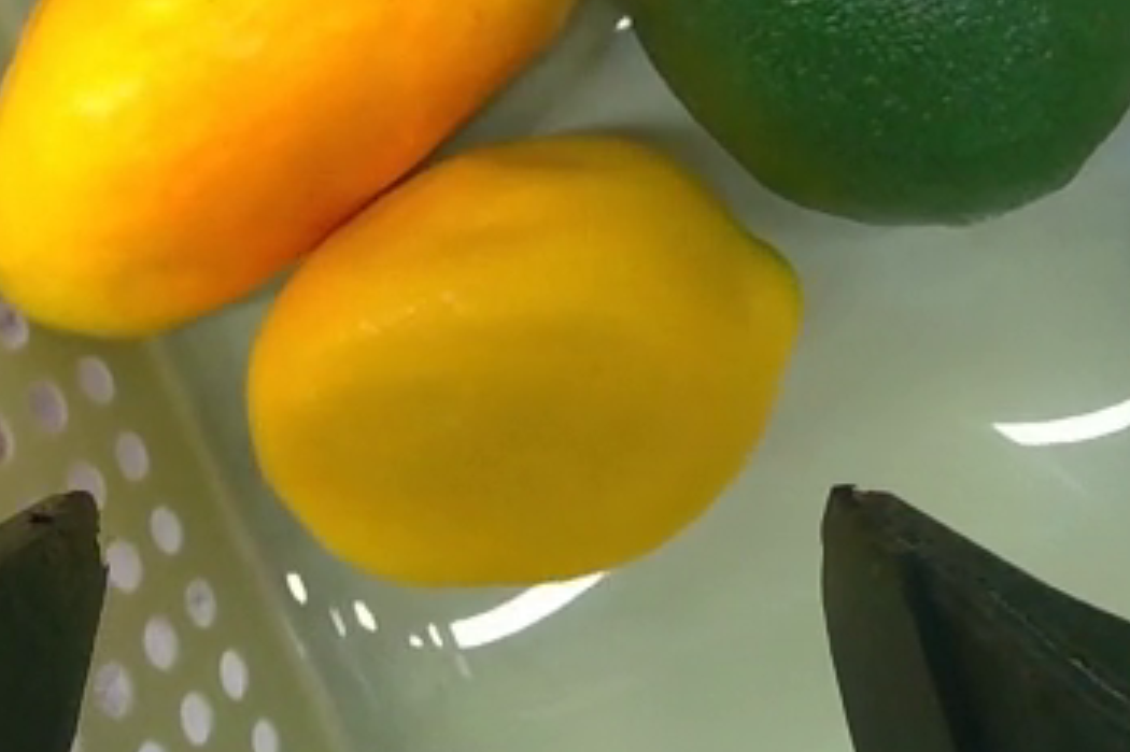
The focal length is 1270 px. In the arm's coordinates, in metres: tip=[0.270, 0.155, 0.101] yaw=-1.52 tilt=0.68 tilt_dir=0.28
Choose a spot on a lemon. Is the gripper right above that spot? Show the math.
Lemon: pixel (518, 372)
Going straight down, the gripper lands at: (507, 470)
Offset right in the image ≈ 0.002 m
Offset up in the image ≈ 0.014 m
Image right, in the arm's axes = (cos(yaw), sin(yaw)) = (cos(-1.52), sin(-1.52)) = (0.051, -0.999)
Image up, in the arm's axes = (-sin(yaw), cos(yaw)) = (0.999, 0.051)
Move = offset right × image right + offset up × image up = 0.002 × (0.051, -0.999) + 0.014 × (0.999, 0.051) = (0.014, -0.001) m
Target = tip + move = (0.270, 0.155) + (0.014, -0.001) = (0.284, 0.154) m
Length of the move = √(0.014² + (-0.001)²) = 0.014 m
Lined up (within 0.02 m)? 0.014 < 0.02, so yes
